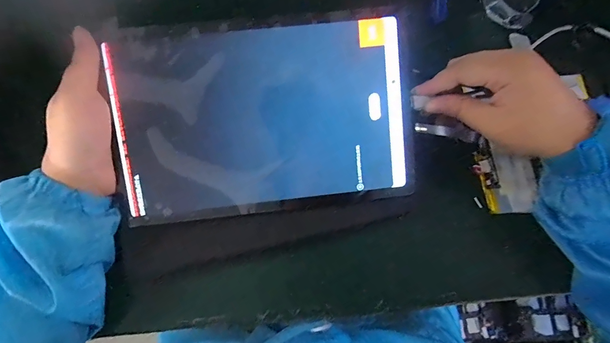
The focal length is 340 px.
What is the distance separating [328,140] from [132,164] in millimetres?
158

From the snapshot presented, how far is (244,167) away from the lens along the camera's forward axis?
0.907ft

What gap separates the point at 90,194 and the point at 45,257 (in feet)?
0.164

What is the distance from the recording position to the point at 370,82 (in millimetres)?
271

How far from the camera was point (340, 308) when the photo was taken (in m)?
0.290

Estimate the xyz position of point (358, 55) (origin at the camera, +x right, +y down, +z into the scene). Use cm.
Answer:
(4.2, -9.2, 26.8)

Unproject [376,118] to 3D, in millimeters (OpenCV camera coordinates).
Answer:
(58, -43, 276)

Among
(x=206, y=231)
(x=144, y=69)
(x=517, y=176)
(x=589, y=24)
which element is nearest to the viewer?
(x=144, y=69)

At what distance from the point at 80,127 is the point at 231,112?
0.109 meters

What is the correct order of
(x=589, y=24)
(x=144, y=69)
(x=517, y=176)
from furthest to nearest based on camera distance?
(x=589, y=24) > (x=517, y=176) > (x=144, y=69)

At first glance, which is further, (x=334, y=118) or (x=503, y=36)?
(x=503, y=36)

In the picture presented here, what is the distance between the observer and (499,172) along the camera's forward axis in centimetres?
31.3

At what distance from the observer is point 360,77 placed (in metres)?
0.271

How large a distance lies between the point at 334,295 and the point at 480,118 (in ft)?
0.608

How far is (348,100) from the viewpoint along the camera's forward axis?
27.5cm

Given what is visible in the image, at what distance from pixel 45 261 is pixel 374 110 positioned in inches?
10.22

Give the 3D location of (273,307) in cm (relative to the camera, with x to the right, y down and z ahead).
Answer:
(-2.6, 11.3, 28.6)

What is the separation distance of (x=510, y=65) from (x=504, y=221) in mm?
143

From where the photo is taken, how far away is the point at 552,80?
0.768ft

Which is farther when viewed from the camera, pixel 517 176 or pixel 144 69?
pixel 517 176

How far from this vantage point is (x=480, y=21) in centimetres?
40.1

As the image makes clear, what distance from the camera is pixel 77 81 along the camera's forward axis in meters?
0.234

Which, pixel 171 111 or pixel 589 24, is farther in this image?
pixel 589 24
